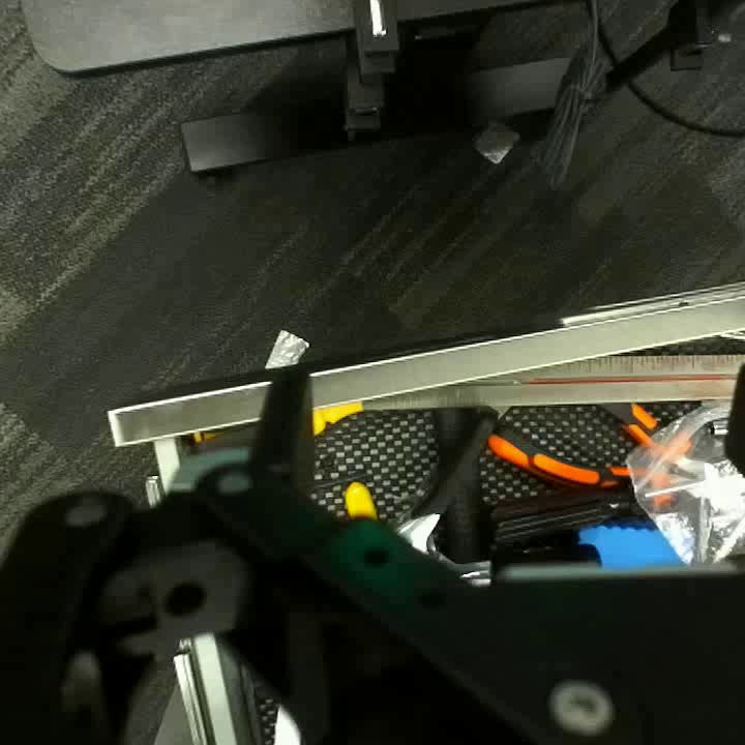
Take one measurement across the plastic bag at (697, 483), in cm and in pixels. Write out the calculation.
Actual size ≈ 10.7 cm
Endpoints: (669, 424), (732, 554)
Size in pixels = √((732 - 669)² + (554 - 424)²) = 144 px
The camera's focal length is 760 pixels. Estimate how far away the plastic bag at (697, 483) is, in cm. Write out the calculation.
Depth = focal length · actual size / size in pixels = 760 · 10.7 / 144 = 56.5 cm
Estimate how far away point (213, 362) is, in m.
1.45
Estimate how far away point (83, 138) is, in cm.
141.3
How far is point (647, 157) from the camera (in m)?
1.50
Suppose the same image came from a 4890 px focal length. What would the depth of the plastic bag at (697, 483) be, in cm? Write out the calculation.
Depth = focal length · actual size / size in pixels = 4890 · 10.7 / 144 = 363.4 cm
